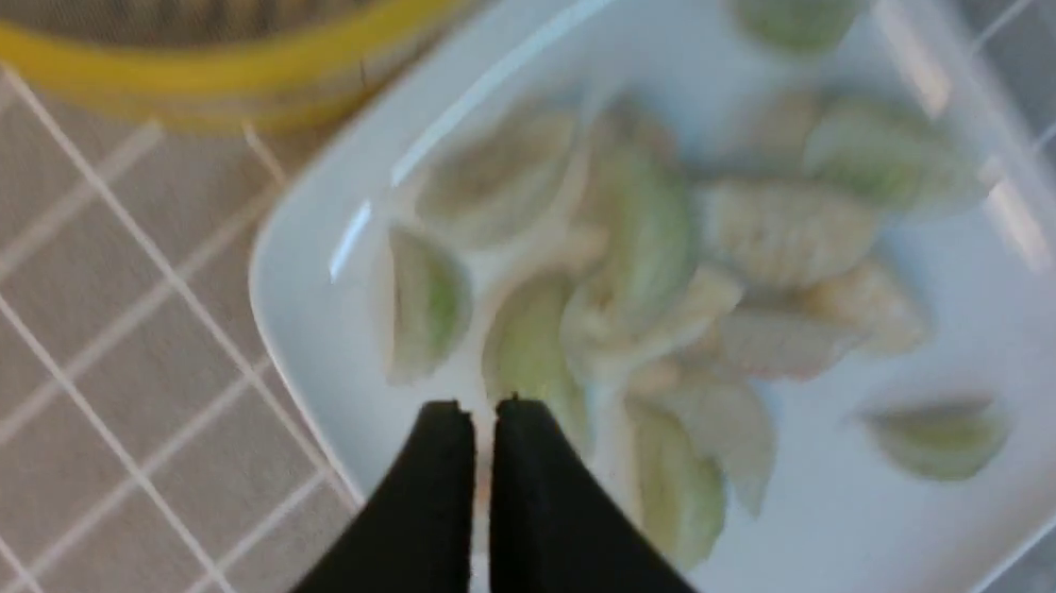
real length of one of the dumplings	2 inches
